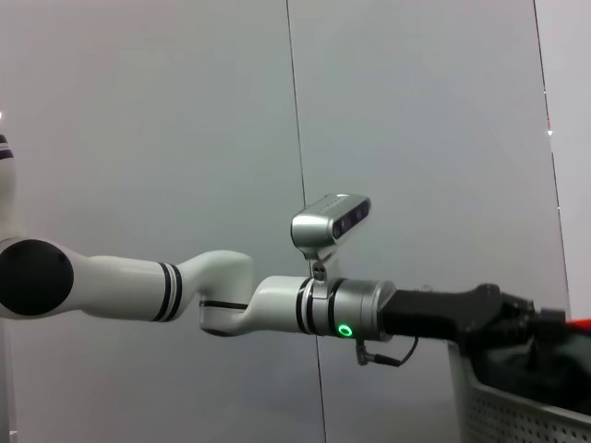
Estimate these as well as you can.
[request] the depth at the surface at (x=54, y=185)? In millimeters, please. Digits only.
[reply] 742
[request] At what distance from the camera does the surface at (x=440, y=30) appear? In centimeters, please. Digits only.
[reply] 86.5
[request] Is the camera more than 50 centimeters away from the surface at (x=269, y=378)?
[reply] Yes.
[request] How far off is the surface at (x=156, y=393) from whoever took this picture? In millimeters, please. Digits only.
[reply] 745
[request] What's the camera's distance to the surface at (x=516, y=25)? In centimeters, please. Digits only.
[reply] 88.9
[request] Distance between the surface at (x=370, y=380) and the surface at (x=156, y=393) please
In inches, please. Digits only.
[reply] 11.6
